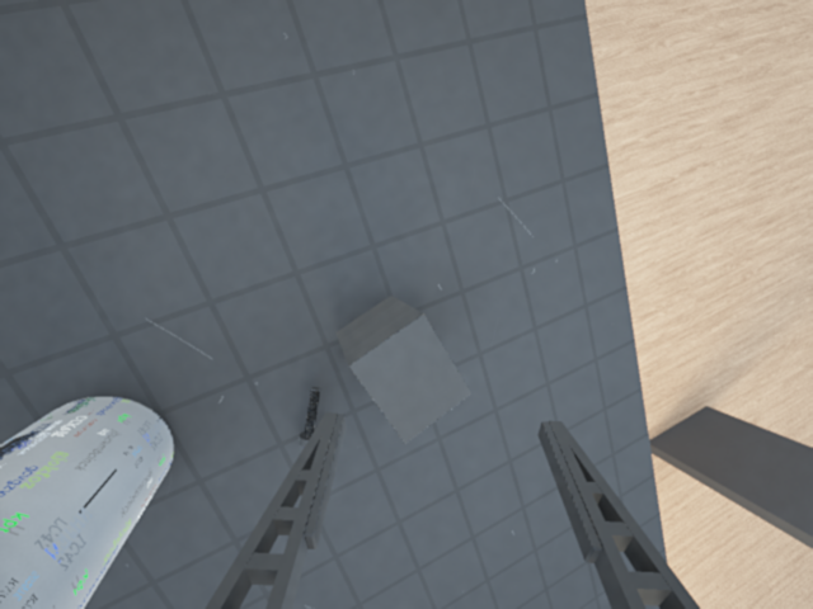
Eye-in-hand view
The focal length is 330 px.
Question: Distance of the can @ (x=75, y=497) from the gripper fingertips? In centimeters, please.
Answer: 13.7 centimeters

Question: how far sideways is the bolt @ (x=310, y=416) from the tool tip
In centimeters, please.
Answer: Left 7.5 centimeters

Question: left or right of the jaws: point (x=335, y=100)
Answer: Left

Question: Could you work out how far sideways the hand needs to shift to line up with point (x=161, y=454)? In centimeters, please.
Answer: Left 14.3 centimeters

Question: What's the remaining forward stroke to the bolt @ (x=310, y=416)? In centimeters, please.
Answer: 6.6 centimeters

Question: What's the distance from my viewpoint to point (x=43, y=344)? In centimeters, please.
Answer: 17.0 centimeters

